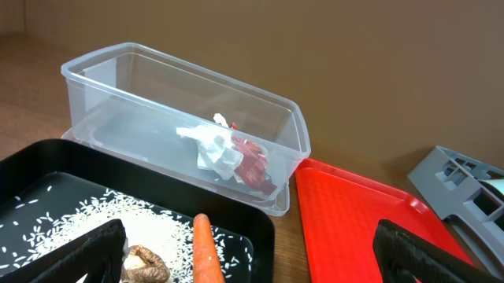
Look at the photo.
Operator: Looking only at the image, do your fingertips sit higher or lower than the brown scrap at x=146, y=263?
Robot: The fingertips are higher in the image.
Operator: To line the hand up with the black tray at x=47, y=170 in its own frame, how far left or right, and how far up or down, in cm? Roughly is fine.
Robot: To center the black tray at x=47, y=170 on the tool axis, the gripper moves 23 cm to the left and 8 cm down.
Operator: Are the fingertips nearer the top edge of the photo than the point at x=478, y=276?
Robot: Yes.
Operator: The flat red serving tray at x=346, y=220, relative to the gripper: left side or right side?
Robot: I'd say right.
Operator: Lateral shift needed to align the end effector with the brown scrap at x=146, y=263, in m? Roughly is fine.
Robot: Probably 0.09 m to the left.
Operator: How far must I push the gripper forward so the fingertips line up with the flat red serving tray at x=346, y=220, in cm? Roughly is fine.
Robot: 24 cm in the pointing direction.
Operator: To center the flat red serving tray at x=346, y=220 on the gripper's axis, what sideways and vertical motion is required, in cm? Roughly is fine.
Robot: It's 15 cm to the right and 22 cm down.
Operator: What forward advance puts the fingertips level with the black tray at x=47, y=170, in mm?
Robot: Still 167 mm.
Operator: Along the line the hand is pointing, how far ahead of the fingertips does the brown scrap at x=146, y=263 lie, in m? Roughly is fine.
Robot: Looks like 0.07 m.
